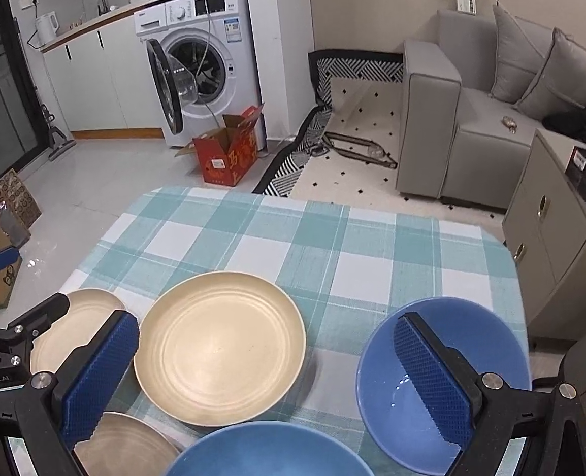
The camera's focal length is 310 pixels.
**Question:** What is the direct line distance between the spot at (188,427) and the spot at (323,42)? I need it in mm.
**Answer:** 1860mm.

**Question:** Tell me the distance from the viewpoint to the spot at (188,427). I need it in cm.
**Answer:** 27.5cm.

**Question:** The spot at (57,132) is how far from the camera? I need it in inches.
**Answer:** 73.3in.

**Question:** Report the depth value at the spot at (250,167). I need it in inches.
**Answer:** 57.5in.

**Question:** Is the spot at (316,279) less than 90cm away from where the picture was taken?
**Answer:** Yes.

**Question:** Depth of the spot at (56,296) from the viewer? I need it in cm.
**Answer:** 17.5cm.

